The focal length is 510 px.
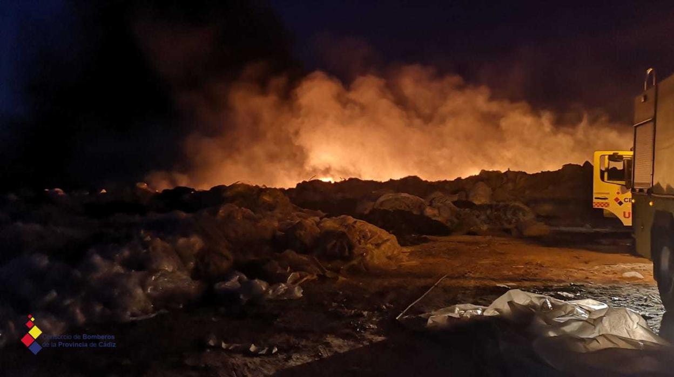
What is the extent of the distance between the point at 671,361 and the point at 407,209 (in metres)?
13.3

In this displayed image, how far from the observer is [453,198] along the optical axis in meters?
21.2

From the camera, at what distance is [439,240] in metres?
13.9

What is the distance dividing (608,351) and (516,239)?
35.6ft

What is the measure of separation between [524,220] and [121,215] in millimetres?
12415

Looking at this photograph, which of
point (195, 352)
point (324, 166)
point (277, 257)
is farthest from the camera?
point (324, 166)

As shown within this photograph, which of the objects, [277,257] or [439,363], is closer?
[439,363]

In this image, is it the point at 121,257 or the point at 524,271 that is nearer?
the point at 121,257

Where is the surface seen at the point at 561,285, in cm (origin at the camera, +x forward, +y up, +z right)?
(764, -144, 333)

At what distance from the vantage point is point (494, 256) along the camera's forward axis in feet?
34.6

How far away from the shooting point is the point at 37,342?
4879mm

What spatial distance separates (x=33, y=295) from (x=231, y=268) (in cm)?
254

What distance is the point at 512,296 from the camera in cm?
491

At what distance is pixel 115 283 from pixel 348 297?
288cm

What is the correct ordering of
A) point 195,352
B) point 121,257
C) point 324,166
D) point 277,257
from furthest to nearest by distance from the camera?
point 324,166, point 277,257, point 121,257, point 195,352

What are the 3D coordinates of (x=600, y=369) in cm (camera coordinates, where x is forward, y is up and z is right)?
(342, -121, 175)

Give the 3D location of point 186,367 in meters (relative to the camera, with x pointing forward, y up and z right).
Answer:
(4.30, -1.50, -1.26)

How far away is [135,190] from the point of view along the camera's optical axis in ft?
44.9

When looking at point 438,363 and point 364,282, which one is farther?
point 364,282

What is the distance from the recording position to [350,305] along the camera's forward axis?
6.40 meters

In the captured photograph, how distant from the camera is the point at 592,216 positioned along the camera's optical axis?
20062 mm

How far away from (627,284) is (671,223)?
2527mm

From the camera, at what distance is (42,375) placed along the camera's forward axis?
13.5 feet
